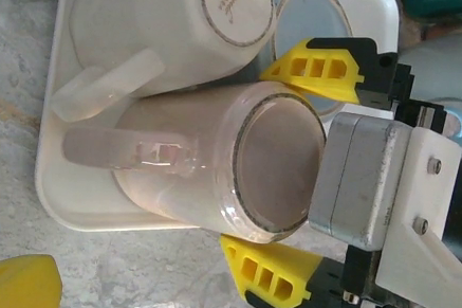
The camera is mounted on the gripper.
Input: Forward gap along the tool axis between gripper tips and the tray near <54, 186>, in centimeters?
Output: Around 13.5cm forward.
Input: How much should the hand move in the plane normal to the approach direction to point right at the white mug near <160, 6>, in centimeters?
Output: Move the gripper 4.9cm left and 3.8cm up.
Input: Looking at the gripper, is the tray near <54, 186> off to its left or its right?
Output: Hmm, left.
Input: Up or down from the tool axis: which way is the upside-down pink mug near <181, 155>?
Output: Go down.
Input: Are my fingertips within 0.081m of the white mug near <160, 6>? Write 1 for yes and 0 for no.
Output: 0
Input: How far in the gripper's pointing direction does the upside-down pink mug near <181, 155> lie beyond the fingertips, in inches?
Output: Roughly 4.0in ahead of the tips.
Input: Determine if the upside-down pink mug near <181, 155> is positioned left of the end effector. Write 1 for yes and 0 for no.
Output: 1
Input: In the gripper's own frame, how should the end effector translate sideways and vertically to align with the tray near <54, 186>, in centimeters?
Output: It's 12.5cm left and 6.8cm down in the gripper's frame.
